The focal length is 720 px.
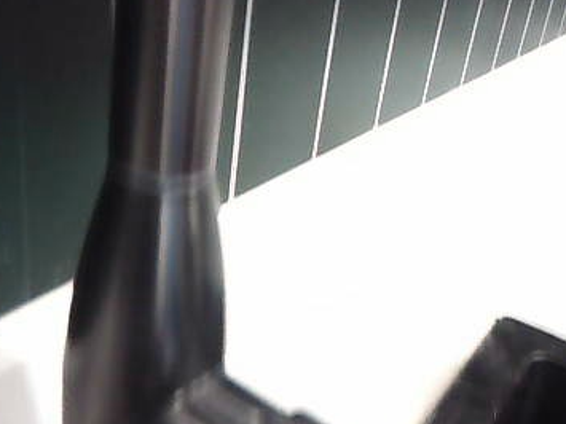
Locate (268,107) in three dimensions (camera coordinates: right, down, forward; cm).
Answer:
(-0.7, -5.0, 34.7)

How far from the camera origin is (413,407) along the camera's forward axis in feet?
1.064

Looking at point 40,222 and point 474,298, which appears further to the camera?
point 474,298

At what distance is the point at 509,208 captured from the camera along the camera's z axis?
1.749 feet

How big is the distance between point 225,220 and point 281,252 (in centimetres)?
5.7

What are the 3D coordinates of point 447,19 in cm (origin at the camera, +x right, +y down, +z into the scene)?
(11.5, -13.5, 50.3)

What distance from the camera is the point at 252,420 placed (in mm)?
176

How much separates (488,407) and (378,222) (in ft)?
0.604

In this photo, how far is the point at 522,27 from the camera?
0.670 metres

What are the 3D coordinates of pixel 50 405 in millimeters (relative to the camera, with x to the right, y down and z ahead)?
(-85, 71, 272)

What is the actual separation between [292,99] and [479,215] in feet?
0.696

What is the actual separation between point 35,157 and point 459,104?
0.407 meters

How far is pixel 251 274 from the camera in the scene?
37.1 centimetres

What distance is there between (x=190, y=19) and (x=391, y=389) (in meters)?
0.234

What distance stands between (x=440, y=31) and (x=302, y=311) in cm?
23.9

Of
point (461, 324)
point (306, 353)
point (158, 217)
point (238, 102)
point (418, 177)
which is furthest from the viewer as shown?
point (418, 177)

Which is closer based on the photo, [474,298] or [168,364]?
[168,364]

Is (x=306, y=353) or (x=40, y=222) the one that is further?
(x=306, y=353)

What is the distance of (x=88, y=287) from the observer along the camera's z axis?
17.0 cm

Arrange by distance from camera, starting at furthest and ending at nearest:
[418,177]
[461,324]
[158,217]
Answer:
[418,177] → [461,324] → [158,217]

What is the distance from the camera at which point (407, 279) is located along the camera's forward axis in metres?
0.423

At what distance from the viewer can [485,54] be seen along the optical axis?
24.02 inches

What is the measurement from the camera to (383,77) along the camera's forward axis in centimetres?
44.8
